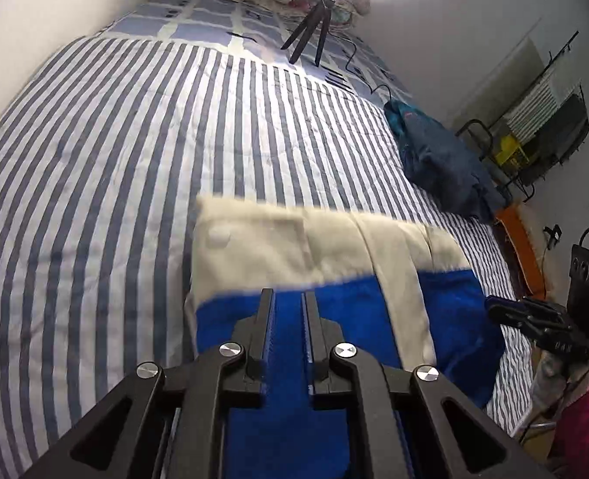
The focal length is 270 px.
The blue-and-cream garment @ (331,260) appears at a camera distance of 18.5 centimeters.
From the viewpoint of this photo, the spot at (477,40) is 119.9 centimeters away.
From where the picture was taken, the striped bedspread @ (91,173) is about 18.2 centimeters away.
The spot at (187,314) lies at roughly 17.5 centimeters from the camera.
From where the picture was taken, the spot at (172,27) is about 37.6 centimeters away.
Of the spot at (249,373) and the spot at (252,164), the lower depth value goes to the spot at (249,373).
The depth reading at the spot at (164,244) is 19.3 centimeters.
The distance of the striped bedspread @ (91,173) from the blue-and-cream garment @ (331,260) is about 21.6 centimeters.
